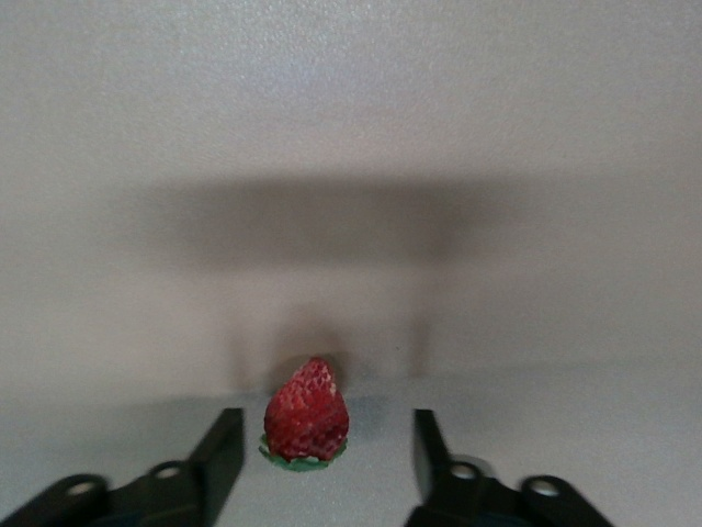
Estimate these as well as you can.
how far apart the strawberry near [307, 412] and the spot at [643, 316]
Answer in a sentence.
Between the strawberry near [307, 412] and the spot at [643, 316], the distance is 127 mm.
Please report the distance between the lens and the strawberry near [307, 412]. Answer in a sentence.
The range from the camera to the strawberry near [307, 412] is 137 mm.
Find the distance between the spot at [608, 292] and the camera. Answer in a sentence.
Seen from the camera, the spot at [608, 292] lies at a depth of 152 mm.
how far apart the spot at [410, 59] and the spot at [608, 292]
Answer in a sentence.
Going straight from the spot at [410, 59] to the spot at [608, 292] covers 106 mm.
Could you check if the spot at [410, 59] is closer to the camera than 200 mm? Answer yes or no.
Yes
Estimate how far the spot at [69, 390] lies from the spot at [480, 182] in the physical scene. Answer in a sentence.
From the spot at [480, 182] to the spot at [69, 390] it is 165 mm.
